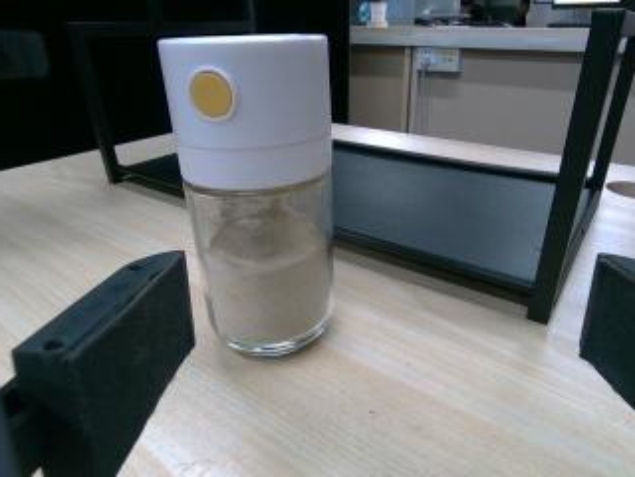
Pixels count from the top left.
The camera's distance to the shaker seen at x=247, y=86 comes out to 14 centimetres.
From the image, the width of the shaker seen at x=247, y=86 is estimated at 6 centimetres.
